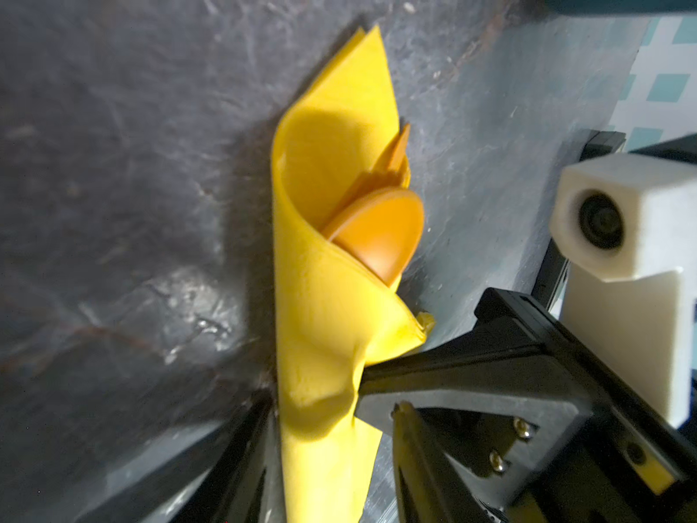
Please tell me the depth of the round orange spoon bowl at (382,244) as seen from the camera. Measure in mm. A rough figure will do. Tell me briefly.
Roughly 85 mm.
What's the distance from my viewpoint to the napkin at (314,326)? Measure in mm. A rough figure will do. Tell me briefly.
About 80 mm from the camera.
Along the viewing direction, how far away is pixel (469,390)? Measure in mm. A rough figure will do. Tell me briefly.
Looks like 115 mm.
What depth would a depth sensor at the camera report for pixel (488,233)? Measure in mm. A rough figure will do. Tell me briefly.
Approximately 201 mm.
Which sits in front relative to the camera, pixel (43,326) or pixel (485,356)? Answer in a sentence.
Pixel (43,326) is closer to the camera.
